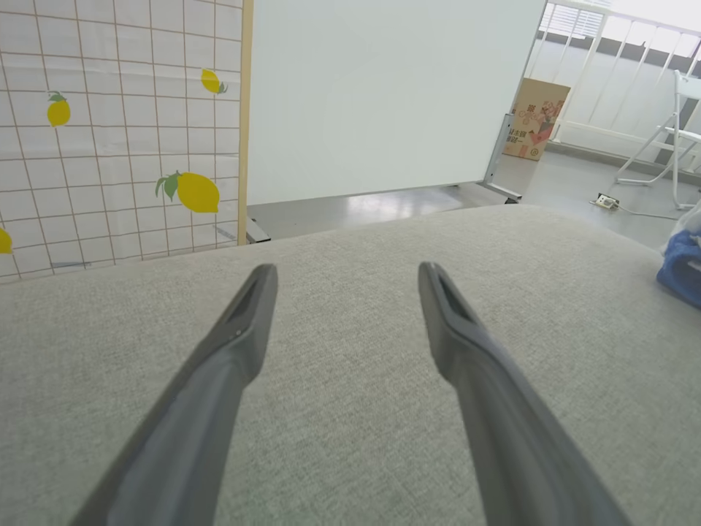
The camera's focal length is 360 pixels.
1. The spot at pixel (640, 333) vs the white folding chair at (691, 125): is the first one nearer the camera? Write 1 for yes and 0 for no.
1
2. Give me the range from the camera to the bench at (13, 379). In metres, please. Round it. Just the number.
0.13
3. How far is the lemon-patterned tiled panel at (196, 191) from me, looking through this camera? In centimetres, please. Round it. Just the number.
68
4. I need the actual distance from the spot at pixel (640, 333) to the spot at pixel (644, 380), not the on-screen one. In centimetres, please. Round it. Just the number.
6
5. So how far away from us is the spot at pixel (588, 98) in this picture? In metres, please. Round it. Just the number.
2.64
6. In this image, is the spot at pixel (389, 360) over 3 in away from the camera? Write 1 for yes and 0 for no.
1
